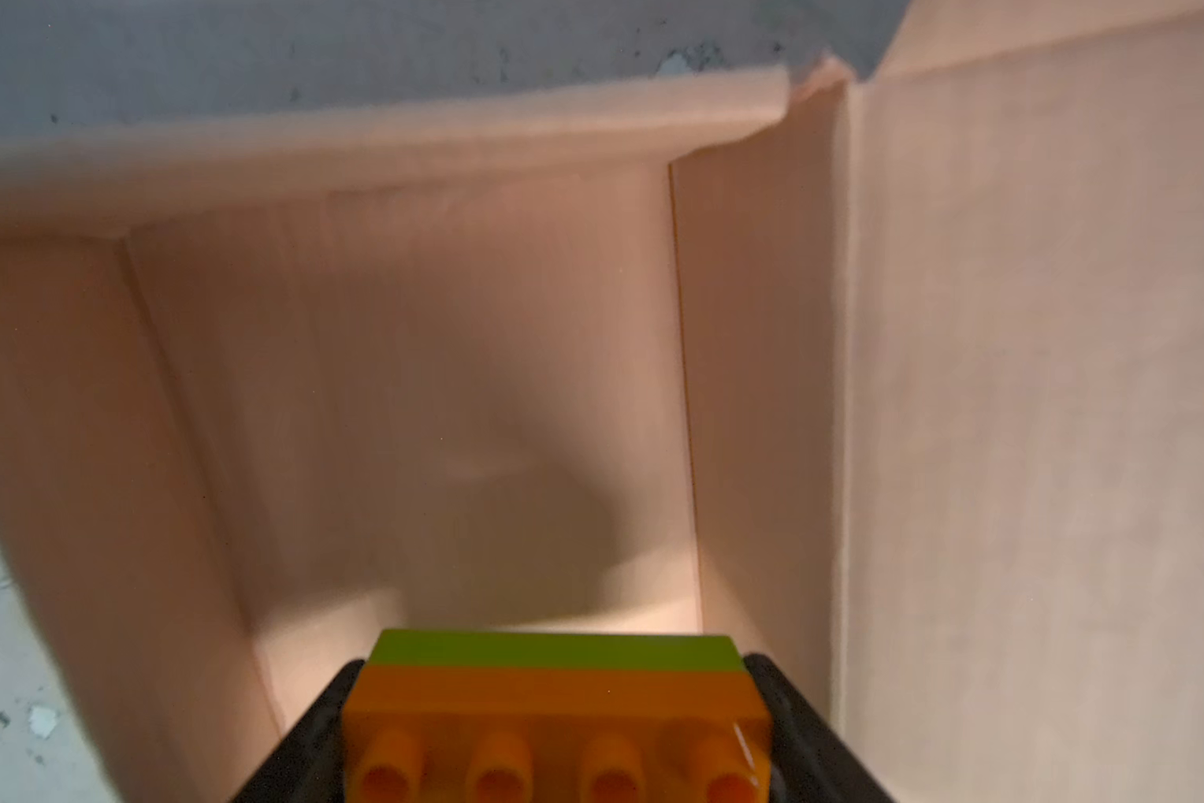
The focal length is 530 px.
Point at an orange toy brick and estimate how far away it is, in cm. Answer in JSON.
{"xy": [474, 715], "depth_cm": 7.4}
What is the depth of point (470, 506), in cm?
11.6
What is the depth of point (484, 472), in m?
0.114
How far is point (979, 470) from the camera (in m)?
0.068
